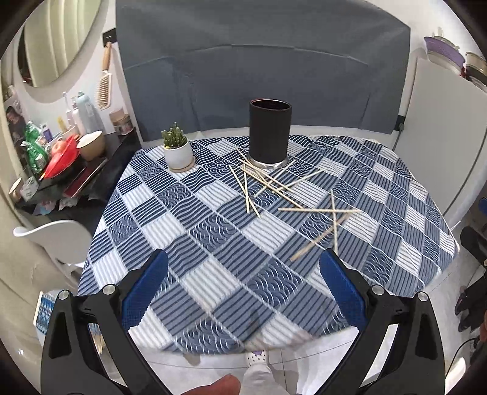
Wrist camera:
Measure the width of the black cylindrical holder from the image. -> roughly 0.101 m
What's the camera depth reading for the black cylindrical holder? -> roughly 0.393 m
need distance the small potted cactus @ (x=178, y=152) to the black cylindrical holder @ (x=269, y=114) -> roughly 0.244 m
